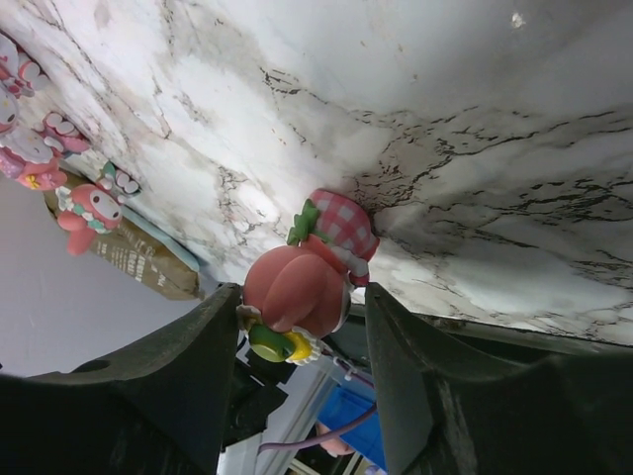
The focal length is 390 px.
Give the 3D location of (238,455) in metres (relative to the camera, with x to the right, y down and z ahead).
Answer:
(-0.092, 0.248, 0.441)

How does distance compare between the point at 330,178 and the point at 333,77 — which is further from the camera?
the point at 330,178

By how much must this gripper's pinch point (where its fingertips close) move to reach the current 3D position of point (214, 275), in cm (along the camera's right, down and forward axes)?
(-14.8, 3.3, 42.2)

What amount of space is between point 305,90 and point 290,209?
0.266ft

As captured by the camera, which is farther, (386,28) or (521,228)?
(521,228)

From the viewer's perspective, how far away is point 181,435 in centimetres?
7.7

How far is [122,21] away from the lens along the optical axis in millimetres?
130

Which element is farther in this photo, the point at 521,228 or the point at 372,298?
the point at 372,298

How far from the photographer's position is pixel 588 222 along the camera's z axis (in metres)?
0.09

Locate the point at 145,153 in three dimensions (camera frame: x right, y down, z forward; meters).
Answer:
(-0.111, -0.055, 0.247)

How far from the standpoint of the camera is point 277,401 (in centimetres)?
45.6

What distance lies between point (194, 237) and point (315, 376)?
52.0 centimetres

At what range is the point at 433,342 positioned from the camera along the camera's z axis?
0.283 ft

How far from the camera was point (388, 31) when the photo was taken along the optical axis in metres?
0.07

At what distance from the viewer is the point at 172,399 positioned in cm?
7.3

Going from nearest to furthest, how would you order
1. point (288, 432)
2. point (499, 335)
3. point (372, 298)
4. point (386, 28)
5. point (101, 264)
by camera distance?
point (386, 28), point (372, 298), point (499, 335), point (101, 264), point (288, 432)

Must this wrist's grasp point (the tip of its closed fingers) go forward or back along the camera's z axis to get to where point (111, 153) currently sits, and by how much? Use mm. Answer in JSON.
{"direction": "forward", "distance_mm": 154}

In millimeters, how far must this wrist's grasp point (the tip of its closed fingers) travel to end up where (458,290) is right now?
60

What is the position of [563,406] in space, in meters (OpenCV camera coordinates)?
(0.020, 0.014, 0.032)

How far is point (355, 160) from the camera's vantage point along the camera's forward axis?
0.388ft

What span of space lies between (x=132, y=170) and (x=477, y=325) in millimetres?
277

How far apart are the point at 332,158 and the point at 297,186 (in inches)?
1.39

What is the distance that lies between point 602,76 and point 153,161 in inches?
9.67

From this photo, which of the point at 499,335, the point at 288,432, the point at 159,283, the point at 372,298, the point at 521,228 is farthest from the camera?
the point at 288,432

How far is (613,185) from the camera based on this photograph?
0.07 meters

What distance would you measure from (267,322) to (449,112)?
0.254ft

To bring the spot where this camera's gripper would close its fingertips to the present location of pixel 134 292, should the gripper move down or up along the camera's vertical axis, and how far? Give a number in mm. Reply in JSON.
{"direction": "down", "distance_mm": 72}
